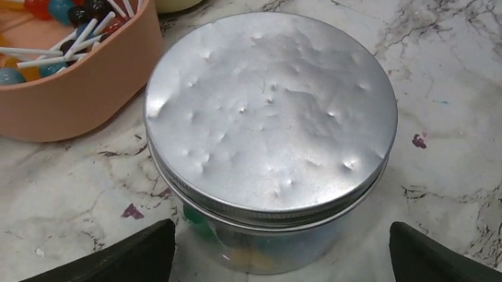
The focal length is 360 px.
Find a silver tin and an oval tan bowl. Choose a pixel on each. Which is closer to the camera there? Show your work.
Silver tin: at (271, 111), depth ≈ 11.5 cm
Oval tan bowl: at (62, 106), depth ≈ 15.2 cm
Compare the depths: 11.5 < 15.2
Answer: silver tin
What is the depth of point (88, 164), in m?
0.172
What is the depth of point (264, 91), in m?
0.118
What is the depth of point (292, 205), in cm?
10.1
